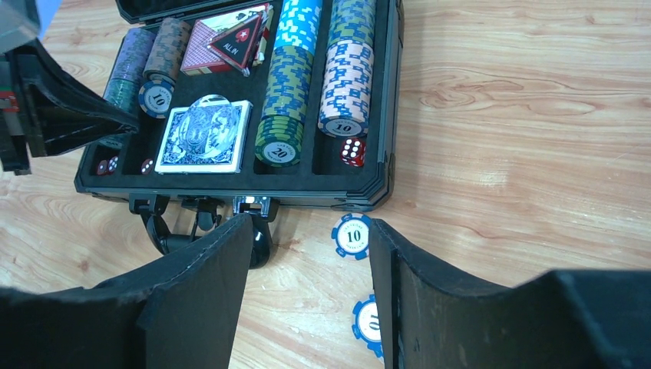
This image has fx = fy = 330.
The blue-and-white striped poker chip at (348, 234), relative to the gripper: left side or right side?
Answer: I'm going with right.
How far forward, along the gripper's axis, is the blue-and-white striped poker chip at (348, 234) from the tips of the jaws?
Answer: The blue-and-white striped poker chip at (348, 234) is 63 mm ahead.
